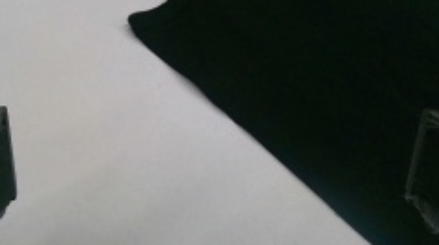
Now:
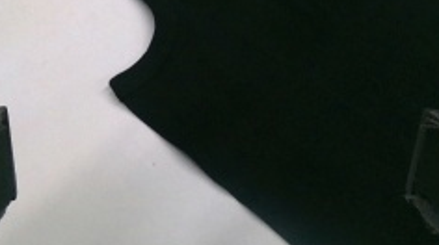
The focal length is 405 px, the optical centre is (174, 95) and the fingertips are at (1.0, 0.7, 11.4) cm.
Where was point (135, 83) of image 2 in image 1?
[151, 22]
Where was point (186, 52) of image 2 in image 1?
[202, 7]
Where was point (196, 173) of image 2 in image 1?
[198, 97]
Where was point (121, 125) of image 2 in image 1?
[133, 52]
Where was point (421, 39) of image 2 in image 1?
[423, 26]
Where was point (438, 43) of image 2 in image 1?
[438, 30]
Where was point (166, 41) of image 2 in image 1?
out of view
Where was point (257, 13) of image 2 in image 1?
out of view
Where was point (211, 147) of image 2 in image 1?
[215, 78]
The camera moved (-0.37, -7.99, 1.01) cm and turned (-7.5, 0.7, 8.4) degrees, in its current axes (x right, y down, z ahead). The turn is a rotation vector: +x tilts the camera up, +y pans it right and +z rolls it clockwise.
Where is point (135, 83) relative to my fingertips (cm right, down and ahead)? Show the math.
Match in image 1: (151, 22)
Lens distortion: small
With the camera's turn undone = (151, 22) rotated by (7.5, -0.7, -8.4) degrees = (130, -30)
Parallax in y = -30 - 83 = -113 px
Pixels from centre = -30 - 95 = -125 px
Depth = (focal length × move down - pixels from centre × move ahead) / parallax = (405 × (-7.99) - (-125) × 1.01) / (-113) = (-3235.95 - (-126.25)) / (-113) = -3109.7 / (-113) = 27.5 cm
Right of the camera = (x - centre x) × depth / focal length = (135 - 174) × 27.5 / 405 = -2.6 cm
Down from the camera = (y - centre y) × depth / focal length = (83 - 95) × 27.5 / 405 = -0.8 cm
Offset = (right, down, depth) - fingertips = (-2.6, -0.8, 27.5) - (1.0, 0.7, 11.4) = (-3.6, -1.5, 16.1) cm
Between the fingers? no
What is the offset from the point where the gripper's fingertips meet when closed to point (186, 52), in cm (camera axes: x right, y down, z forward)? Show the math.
Match in image 1: (202, 7)
Lens distortion: small
With the camera's turn undone = (202, 7) rotated by (7.5, -0.7, -8.4) degrees = (180, -53)
Parallax in y = -53 - 52 = -105 px
Pixels from centre = -53 - 95 = -148 px
Depth = (focal length × move down - pixels from centre × move ahead) / parallax = (405 × (-7.99) - (-148) × 1.01) / (-105) = (-3235.95 - (-149.48)) / (-105) = -3086.47 / (-105) = 29.4 cm
Right of the camera = (x - centre x) × depth / focal length = (186 - 174) × 29.4 / 405 = 0.9 cm
Down from the camera = (y - centre y) × depth / focal length = (52 - 95) × 29.4 / 405 = -3.1 cm
Offset = (right, down, depth) - fingertips = (0.9, -3.1, 29.4) - (1.0, 0.7, 11.4) = (-0.1, -3.8, 18.0) cm
Between the fingers? no
